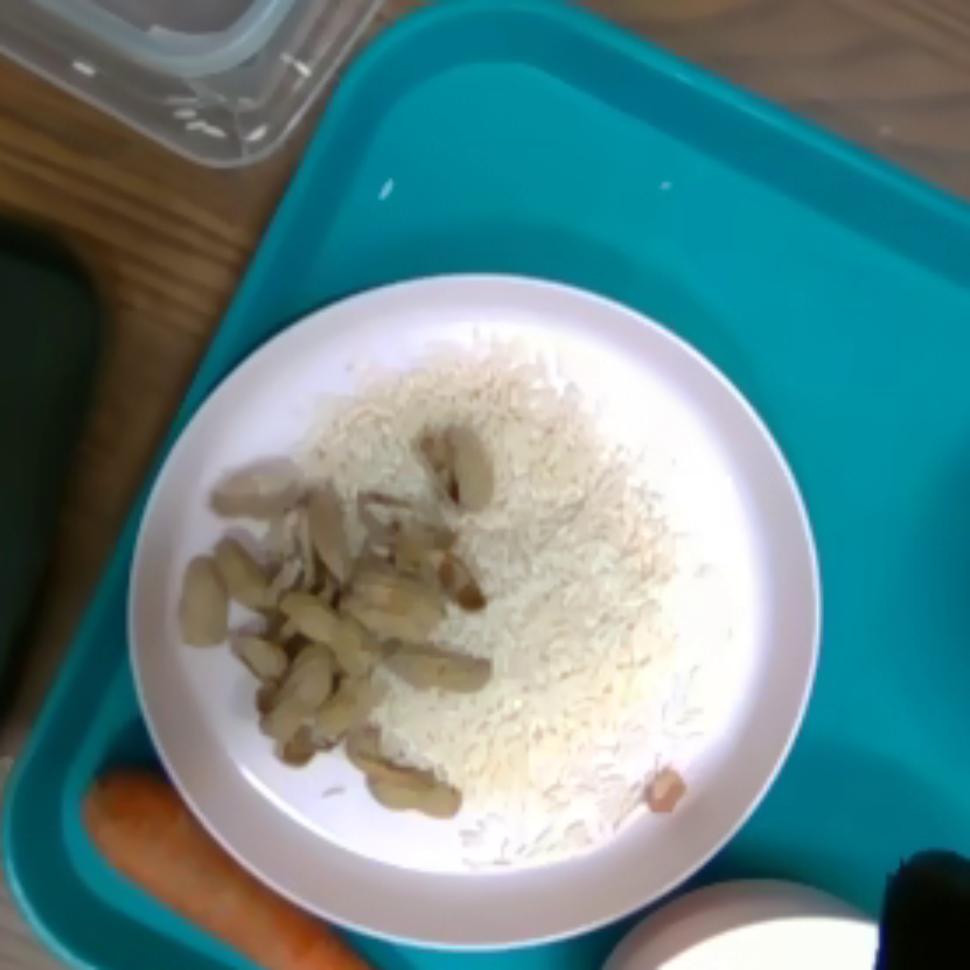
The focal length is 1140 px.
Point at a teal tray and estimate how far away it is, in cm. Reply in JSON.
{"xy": [964, 379], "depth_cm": 31.5}
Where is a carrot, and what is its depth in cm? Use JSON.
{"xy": [148, 835], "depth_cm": 31.3}
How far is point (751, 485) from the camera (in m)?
0.307
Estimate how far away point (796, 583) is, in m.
0.306
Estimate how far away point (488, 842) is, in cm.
33.2
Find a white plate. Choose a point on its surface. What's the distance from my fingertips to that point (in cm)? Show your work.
Where the fingertips would meet: pixel (330, 896), depth: about 9.5 cm
White plate: pixel (365, 863), depth: about 33.1 cm
Forward = object depth - fingertip depth = 33.1 - 9.5 = 23.6 cm
Right of the fingertips: about 0.8 cm
Down from the fingertips: about 7.4 cm
Straight-line distance = sqrt(forward^2 + right^2 + down^2) = sqrt(23.6^2 + 0.8^2 + 7.4^2) = 24.7 cm
